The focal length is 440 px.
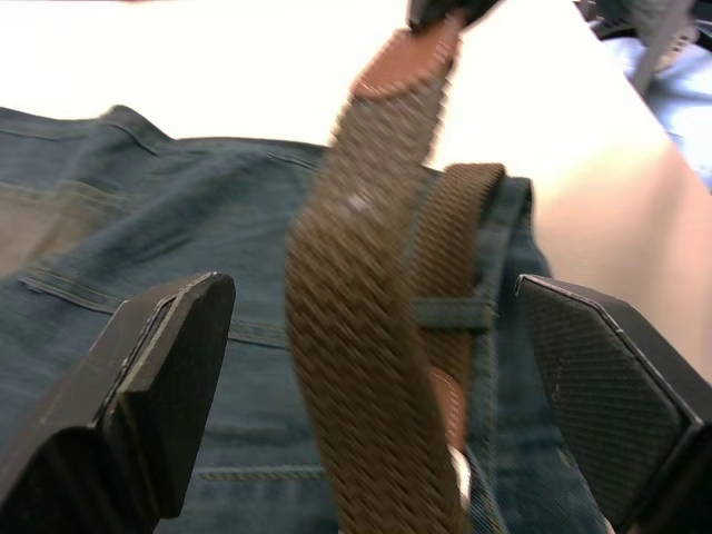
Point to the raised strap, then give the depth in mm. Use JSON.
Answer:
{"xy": [356, 333], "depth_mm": 94}

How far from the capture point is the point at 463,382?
0.575 ft

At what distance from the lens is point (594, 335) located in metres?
0.07

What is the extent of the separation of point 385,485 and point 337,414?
19 millimetres

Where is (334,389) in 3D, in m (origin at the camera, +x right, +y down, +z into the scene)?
(-0.004, 0.026, 0.092)

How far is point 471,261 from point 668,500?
14.7 centimetres

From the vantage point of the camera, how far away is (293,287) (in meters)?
0.10

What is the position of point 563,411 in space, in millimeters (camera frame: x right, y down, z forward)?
(39, 27, 81)

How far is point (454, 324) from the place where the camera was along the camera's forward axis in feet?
0.62

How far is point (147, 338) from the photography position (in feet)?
0.21

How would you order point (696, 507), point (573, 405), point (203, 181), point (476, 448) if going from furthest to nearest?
point (203, 181), point (476, 448), point (573, 405), point (696, 507)

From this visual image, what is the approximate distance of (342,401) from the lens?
9.0cm

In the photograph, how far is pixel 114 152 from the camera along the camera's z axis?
31.5 cm

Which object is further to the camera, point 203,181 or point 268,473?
point 203,181

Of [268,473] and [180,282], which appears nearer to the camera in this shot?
[180,282]

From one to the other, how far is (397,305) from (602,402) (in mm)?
42

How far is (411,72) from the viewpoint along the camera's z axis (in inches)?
5.03

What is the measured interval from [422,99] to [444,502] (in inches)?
3.99
